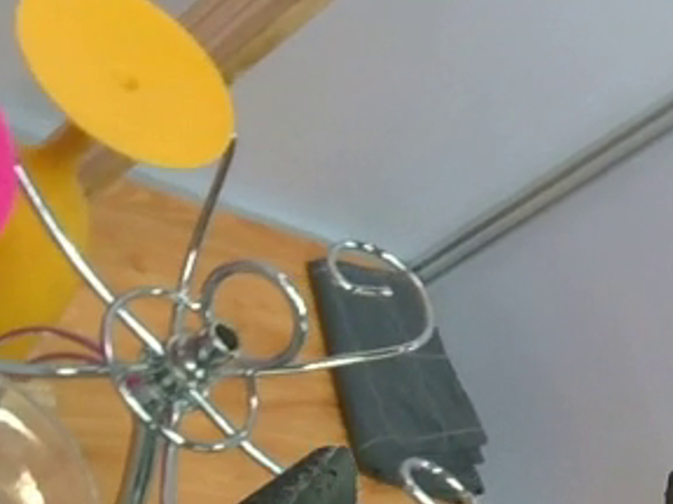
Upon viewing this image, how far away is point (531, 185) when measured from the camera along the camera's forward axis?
106.2cm

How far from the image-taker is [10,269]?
35.4 centimetres

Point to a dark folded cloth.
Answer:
(389, 367)

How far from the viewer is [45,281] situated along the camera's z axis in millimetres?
364

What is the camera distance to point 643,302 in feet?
3.135

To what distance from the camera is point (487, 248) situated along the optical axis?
111.1 centimetres

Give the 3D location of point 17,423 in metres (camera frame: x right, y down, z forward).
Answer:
(-0.069, 0.039, 0.214)

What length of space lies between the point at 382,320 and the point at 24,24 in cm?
70.0

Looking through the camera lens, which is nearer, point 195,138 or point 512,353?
point 195,138

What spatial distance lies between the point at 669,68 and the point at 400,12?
32.4 centimetres

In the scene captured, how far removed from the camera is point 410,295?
104.0cm

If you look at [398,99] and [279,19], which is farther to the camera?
[398,99]

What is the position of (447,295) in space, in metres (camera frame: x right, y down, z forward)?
(0.139, 0.054, 1.131)

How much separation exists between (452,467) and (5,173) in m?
0.744

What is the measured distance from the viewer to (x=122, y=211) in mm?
816

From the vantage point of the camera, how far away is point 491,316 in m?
1.081

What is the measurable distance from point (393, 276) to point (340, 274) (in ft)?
0.346

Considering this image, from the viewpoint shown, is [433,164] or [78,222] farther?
[433,164]
